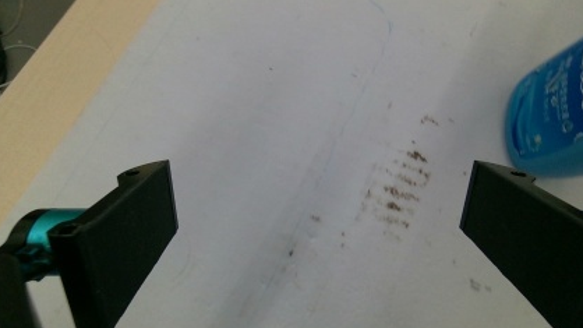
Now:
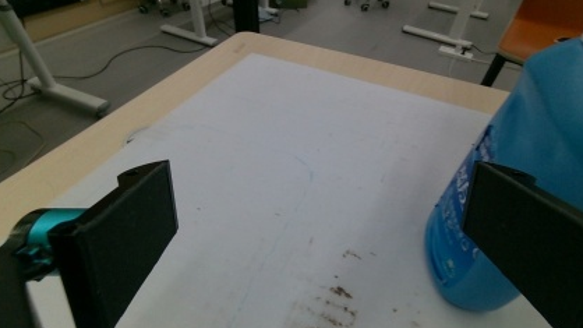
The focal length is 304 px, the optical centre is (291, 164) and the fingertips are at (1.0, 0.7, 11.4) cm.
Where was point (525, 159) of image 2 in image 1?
out of view
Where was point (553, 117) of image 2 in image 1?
out of view
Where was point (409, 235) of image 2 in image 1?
[490, 100]
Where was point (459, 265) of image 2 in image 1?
[548, 143]
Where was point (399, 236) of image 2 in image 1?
[481, 102]
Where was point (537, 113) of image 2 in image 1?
out of view
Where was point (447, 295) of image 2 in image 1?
[518, 163]
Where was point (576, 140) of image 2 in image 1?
out of view
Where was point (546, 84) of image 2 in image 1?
out of view
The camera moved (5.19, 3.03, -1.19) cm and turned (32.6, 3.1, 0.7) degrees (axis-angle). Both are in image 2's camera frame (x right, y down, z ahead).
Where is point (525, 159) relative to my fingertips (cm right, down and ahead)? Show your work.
Match in image 1: out of view, so can't triangulate
Estimated depth ~ 14.5 cm
Right of the camera ~ 11.3 cm
Down from the camera ~ -0.3 cm
From the fingertips = (right, down, depth) - fingertips = (11.3, -0.3, 14.5) - (1.0, 0.7, 11.4) = (10.3, -1.0, 3.1) cm
Between the fingers? no
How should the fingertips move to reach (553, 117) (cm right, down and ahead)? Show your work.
Match in image 1: out of view, so can't triangulate
Estimated depth ~ 13.1 cm
Right of the camera = (x - centre x) * depth / focal length = (553 - 291) * 13.1 / 304 = 11.3 cm
Down from the camera = (y - centre y) * depth / focal length = (117 - 164) * 13.1 / 304 = -2.0 cm
From the fingertips = (right, down, depth) - fingertips = (11.3, -2.0, 13.1) - (1.0, 0.7, 11.4) = (10.3, -2.7, 1.7) cm
Between the fingers? no
